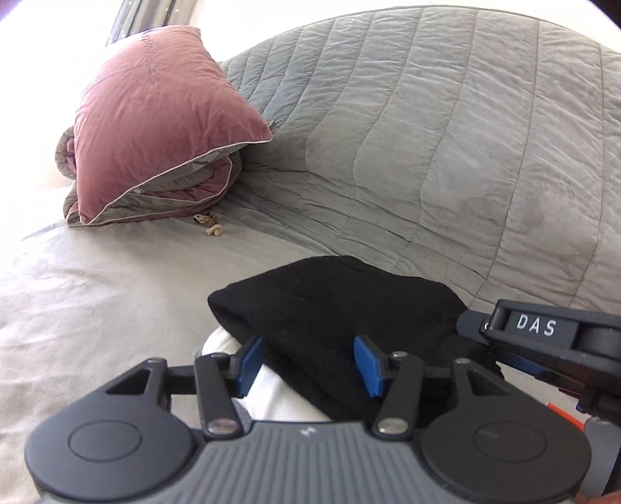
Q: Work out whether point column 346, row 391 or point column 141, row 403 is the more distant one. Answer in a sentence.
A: Point column 346, row 391 is farther.
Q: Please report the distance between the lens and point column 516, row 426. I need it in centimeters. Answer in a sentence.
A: Its depth is about 5.1 centimetres.
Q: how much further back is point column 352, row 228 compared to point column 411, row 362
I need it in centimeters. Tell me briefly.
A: 44.3 centimetres farther.
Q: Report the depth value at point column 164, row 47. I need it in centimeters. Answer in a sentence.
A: That's 45.3 centimetres.
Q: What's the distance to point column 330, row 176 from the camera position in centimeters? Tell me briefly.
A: 56.1 centimetres.
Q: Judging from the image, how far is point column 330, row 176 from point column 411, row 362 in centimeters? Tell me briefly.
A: Estimated: 51.7 centimetres.
